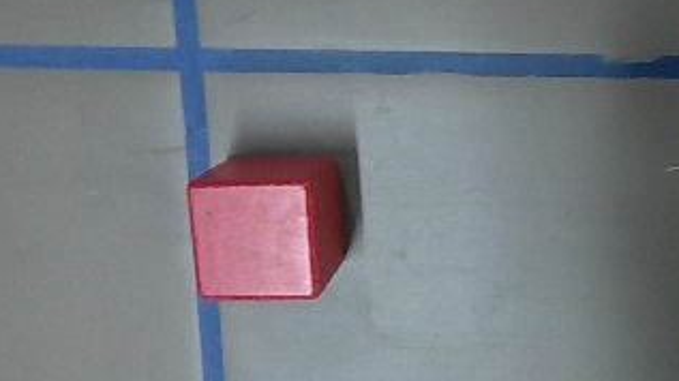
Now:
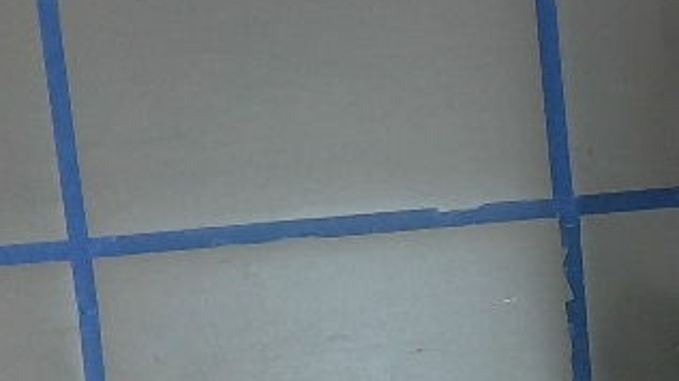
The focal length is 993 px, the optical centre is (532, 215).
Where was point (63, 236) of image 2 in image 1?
[170, 43]
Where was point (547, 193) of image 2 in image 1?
out of view
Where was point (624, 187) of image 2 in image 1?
out of view
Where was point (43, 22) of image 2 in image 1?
out of view
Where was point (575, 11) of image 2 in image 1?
out of view
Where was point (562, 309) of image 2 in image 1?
out of view
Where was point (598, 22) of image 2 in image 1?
out of view
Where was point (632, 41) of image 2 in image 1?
out of view
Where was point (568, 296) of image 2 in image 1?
out of view
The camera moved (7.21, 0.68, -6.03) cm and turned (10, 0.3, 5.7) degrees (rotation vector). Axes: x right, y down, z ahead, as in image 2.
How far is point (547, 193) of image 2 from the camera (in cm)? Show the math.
Same point in image 1: out of view, so can't triangulate
Depth by eye ≈ 48.3 cm
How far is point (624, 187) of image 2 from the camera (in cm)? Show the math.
Same point in image 1: out of view, so can't triangulate
Depth by eye ≈ 48.3 cm
